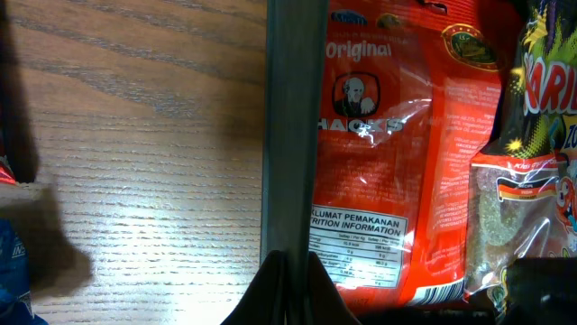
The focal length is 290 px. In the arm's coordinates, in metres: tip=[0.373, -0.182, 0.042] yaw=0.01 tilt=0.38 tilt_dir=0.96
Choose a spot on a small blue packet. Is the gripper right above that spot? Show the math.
Small blue packet: pixel (14, 251)
Where the gripper would land: (271, 231)
Error right in the image ≈ -0.100 m
Error up in the image ≈ -0.004 m
Image right, in the arm's axes = (cos(yaw), sin(yaw)) = (cos(0.01), sin(0.01)) = (1.000, 0.010)
Image up, in the arm's axes = (-sin(yaw), cos(yaw)) = (-0.010, 1.000)
Move = error right × image right + error up × image up = -0.100 × (1.000, 0.010) + (-0.004) × (-0.010, 1.000) = (-0.100, -0.005) m
New position = tip + move = (0.373, -0.182) + (-0.100, -0.005) = (0.273, -0.187) m
Length of the move = √((-0.100)² + (-0.005)²) = 0.100 m
Lined up (within 0.02 m)? 0.100 ≥ 0.02, so no
